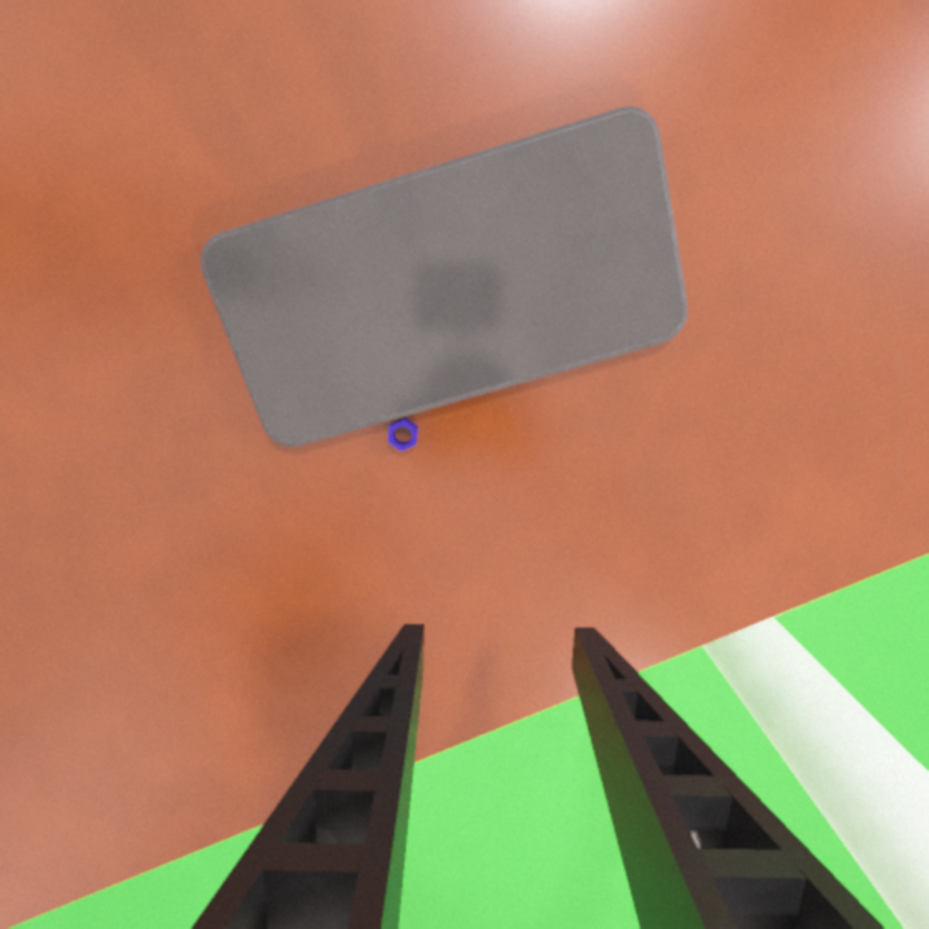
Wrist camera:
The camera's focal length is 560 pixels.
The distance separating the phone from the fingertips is 4.3 inches.
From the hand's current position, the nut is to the left.
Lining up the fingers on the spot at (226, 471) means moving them 3.6 inches to the left and 0.7 inches up.
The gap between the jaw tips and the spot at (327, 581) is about 4.0 inches.
